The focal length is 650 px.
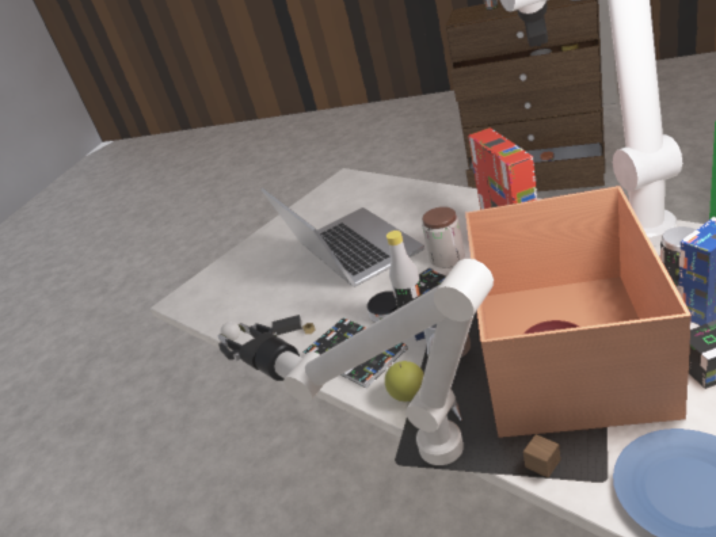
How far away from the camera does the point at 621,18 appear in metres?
1.258

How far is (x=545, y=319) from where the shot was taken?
133.5 cm

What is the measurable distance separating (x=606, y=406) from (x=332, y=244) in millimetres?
897

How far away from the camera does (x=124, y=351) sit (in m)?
2.766

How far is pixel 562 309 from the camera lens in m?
1.347

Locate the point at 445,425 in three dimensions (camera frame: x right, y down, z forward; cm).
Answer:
(14.5, 26.0, 108.1)

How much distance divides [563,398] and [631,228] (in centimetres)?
36.8

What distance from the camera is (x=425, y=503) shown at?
1.807 metres

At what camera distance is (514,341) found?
3.278 feet

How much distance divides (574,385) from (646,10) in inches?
29.19

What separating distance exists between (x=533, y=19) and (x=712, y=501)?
1.078 meters

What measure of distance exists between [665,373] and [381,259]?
78.1cm

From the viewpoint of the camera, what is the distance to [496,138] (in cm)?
143.2

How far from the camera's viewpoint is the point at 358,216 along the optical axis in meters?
1.867

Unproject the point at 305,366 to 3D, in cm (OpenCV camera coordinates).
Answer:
(-8.7, 16.4, 108.2)

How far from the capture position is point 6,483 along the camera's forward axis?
7.455ft

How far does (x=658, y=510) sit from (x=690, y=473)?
0.084 meters

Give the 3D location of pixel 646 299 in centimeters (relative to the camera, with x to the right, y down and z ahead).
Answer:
(52.2, 5.5, 118.7)
